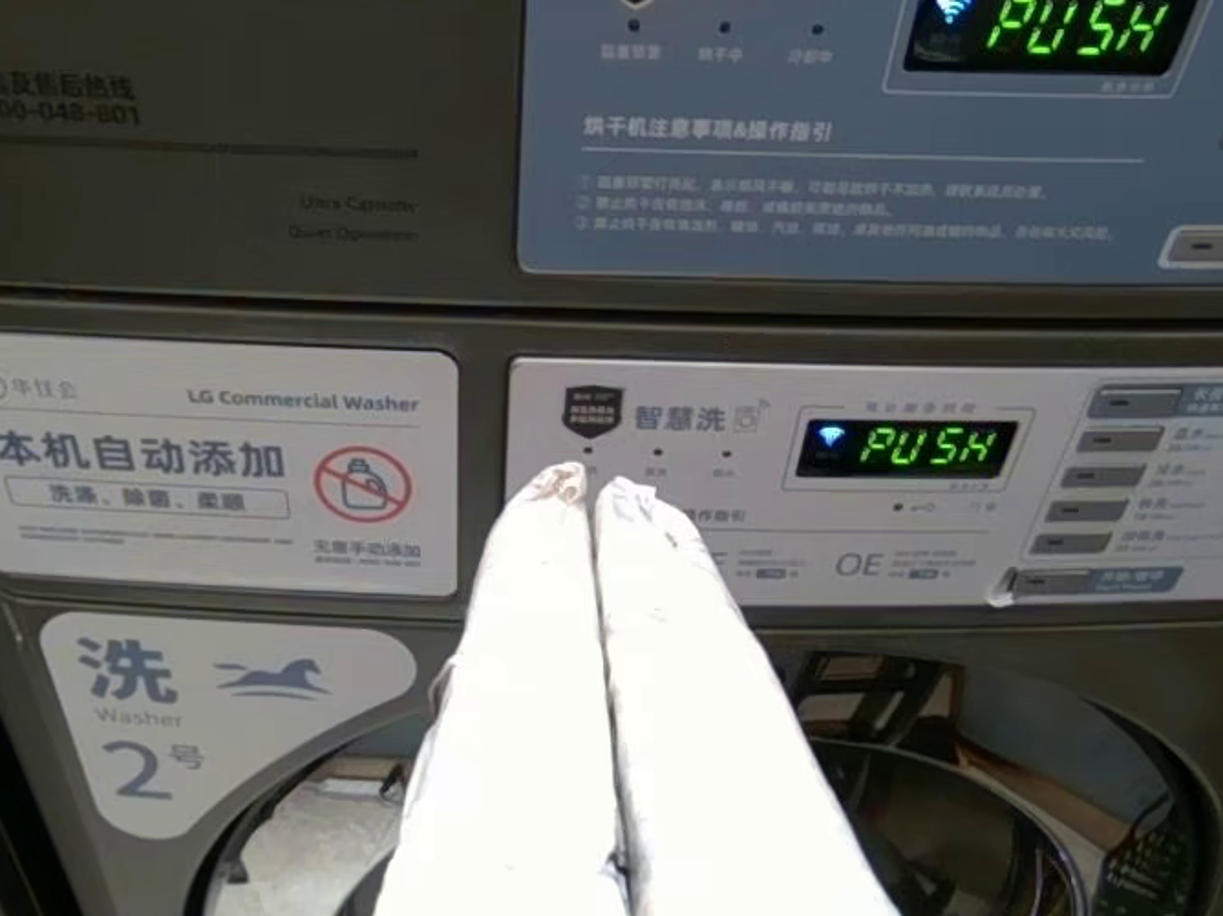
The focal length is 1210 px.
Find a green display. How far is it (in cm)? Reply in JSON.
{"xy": [1002, 21], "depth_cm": 29.7}
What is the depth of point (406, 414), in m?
0.382
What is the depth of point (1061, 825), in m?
0.569
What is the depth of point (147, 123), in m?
0.318
